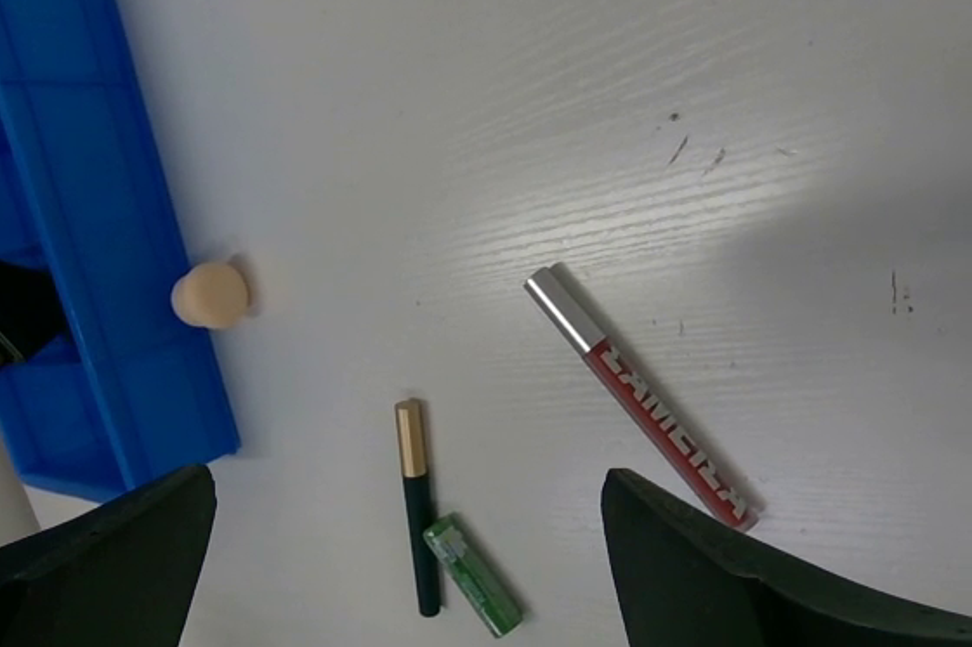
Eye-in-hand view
I need the width of the beige egg-shaped sponge. No need to be exact.
Answer: The beige egg-shaped sponge: about 43 millimetres.
I need to know which is nearer the camera, the short green pencil @ (472, 575) or the red tube.
Answer: Going with the red tube.
What's the distance between the thin dark pencil @ (417, 507) and the red tube @ (644, 424)? No need to be exact.
Answer: Approximately 144 millimetres.
